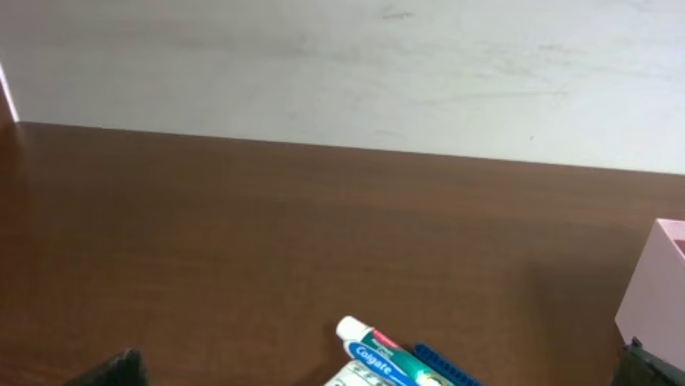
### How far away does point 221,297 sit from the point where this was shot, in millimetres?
Depth: 375 mm.

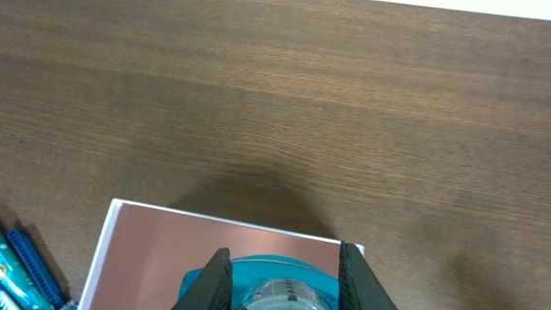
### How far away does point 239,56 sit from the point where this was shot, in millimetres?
Depth: 374 mm.

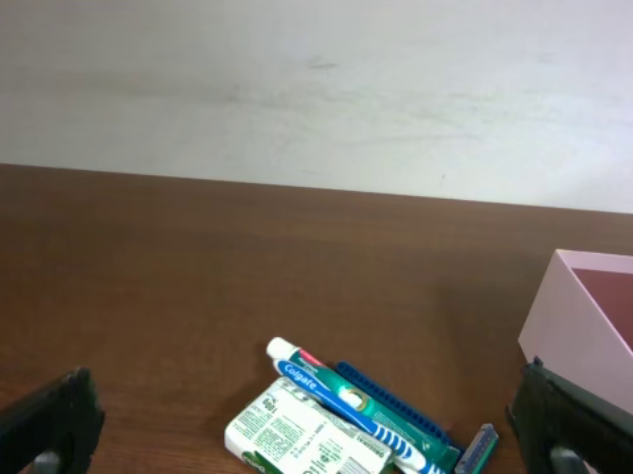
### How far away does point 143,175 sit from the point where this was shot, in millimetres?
Depth: 634 mm.

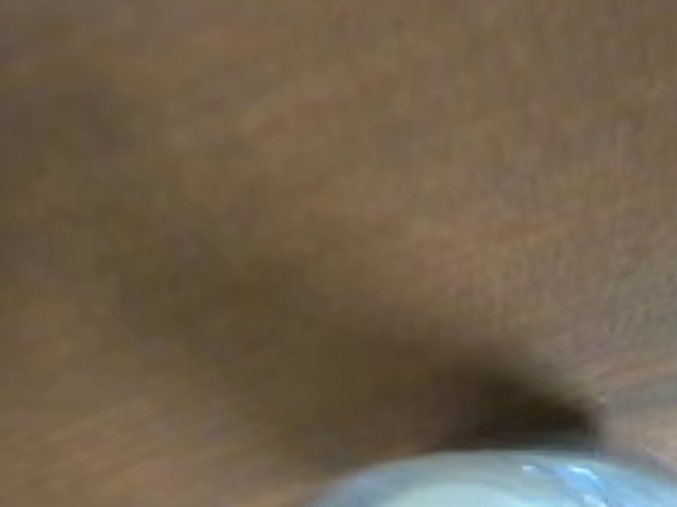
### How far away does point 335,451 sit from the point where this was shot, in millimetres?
Depth: 256 mm.

